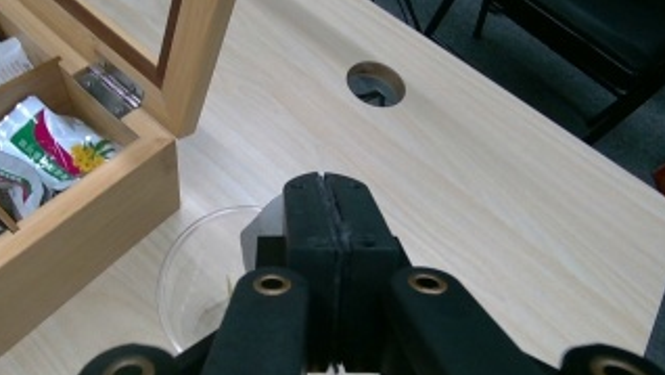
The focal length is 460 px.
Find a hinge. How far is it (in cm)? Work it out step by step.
Pixel: (113, 91)
Endpoints: (98, 101), (124, 74)
Size in the image = √((124 - 98)² + (101 - 74)²) = 37 px
True size ≈ 1.9 cm
Depth = focal length · true size / size in the image = 460 · 1.9 / 37 = 23.6 cm
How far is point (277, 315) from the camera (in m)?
0.065
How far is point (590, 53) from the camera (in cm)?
84.0
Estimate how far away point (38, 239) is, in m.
0.189
